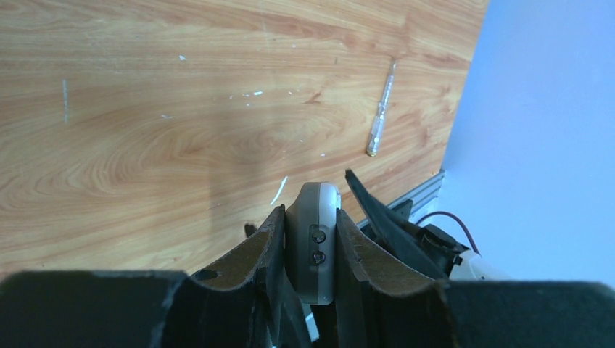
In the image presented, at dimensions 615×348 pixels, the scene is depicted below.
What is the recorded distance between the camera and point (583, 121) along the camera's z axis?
1.963 ft

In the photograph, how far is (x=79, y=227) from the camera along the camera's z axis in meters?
0.191

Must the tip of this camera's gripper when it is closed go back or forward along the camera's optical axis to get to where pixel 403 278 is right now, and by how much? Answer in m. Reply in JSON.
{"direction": "back", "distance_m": 0.078}

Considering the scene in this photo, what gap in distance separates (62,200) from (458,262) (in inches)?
19.27

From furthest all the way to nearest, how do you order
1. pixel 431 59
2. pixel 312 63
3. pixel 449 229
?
1. pixel 449 229
2. pixel 431 59
3. pixel 312 63

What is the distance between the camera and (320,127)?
342 millimetres

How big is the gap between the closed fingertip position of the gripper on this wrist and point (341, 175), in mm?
265

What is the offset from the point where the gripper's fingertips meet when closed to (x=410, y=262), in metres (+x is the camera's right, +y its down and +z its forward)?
(0.063, 0.036, 0.047)

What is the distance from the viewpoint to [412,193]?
2.192 feet

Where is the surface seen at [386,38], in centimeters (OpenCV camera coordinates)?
(8.9, -16.8, 37.9)

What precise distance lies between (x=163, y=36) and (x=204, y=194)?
11.9cm

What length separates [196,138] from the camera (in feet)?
0.761

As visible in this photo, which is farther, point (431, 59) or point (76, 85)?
point (431, 59)

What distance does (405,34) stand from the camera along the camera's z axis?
0.411m

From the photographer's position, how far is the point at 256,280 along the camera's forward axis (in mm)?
69

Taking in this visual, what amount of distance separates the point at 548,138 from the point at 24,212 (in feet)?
2.642

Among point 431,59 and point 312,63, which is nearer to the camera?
point 312,63

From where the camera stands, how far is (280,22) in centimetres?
25.2

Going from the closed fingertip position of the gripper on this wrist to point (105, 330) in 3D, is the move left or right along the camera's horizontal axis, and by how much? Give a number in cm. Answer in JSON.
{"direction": "left", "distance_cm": 1.9}

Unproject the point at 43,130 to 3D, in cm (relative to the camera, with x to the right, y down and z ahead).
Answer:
(-14.1, -2.5, 16.2)

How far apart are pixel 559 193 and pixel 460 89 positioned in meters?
0.304

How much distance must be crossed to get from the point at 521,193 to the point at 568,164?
0.108 meters

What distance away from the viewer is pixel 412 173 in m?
0.621

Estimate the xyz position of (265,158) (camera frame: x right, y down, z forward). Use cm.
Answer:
(-4.5, -1.7, 29.3)

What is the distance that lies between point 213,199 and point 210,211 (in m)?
0.012

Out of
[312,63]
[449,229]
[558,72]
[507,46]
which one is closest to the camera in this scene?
[312,63]

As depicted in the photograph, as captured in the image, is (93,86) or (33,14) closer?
(33,14)
